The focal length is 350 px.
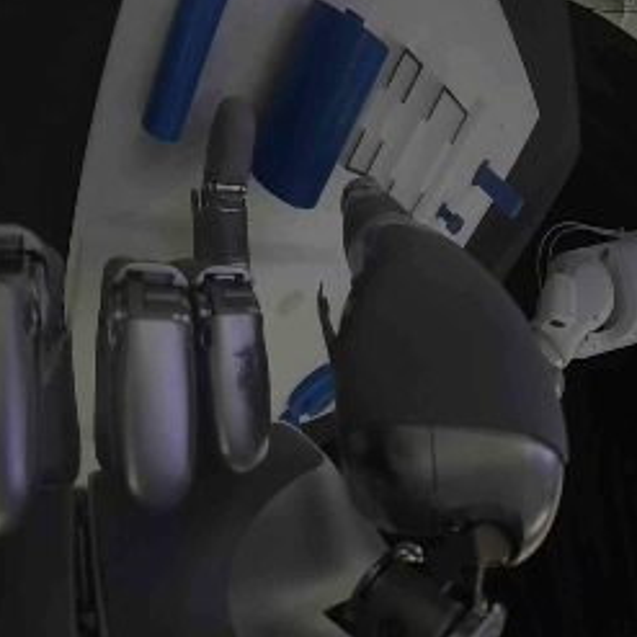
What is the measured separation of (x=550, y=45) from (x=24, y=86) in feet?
1.314

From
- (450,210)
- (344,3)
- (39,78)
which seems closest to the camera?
(39,78)

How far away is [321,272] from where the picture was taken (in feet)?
0.703

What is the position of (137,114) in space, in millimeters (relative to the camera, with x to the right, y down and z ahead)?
(-63, -55, 100)

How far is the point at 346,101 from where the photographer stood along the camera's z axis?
0.368 ft

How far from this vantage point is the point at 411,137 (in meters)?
0.175

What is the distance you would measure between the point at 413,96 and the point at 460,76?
64 millimetres

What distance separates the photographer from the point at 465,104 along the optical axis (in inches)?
8.43

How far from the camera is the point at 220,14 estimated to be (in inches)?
3.29

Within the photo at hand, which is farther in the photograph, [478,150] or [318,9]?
[478,150]

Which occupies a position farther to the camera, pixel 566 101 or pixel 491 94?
pixel 566 101

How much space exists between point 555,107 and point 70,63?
483 mm

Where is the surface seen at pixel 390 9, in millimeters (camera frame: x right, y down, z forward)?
(38, -113, 133)

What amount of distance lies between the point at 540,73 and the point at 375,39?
28.2cm

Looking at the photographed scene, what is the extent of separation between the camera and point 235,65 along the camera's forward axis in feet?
0.366

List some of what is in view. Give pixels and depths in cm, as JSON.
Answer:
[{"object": "thick cylinder", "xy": [315, 101], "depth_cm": 11.1}]

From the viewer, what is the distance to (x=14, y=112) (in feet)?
0.242

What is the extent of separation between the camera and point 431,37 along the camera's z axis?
0.521 feet
